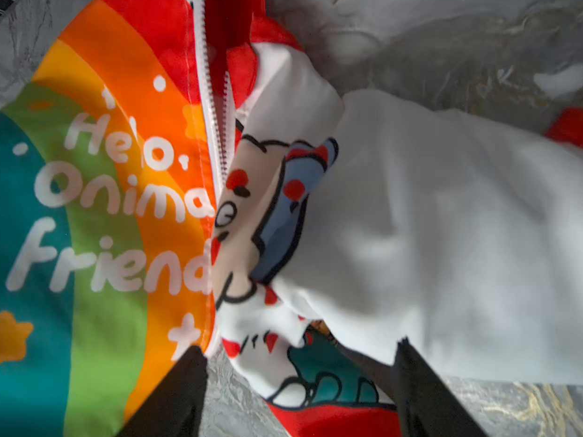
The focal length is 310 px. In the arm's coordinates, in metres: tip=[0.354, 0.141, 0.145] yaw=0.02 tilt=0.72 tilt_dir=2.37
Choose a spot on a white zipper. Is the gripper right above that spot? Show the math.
White zipper: at (214, 125)
Where the gripper would land: (401, 267)
Offset right in the picture ≈ -0.087 m
Offset up in the picture ≈ 0.085 m
Picture right, in the arm's axes = (cos(yaw), sin(yaw)) = (cos(0.02), sin(0.02)) = (1.000, 0.020)
Picture up, in the arm's axes = (-sin(yaw), cos(yaw)) = (-0.020, 1.000)
Move = offset right × picture right + offset up × picture up = -0.087 × (1.000, 0.020) + 0.085 × (-0.020, 1.000) = (-0.089, 0.083) m
New position = tip + move = (0.354, 0.141) + (-0.089, 0.083) = (0.265, 0.224) m
Length of the move = √((-0.089)² + 0.083²) = 0.122 m
Lined up (within 0.02 m)? 0.122 ≥ 0.02, so no
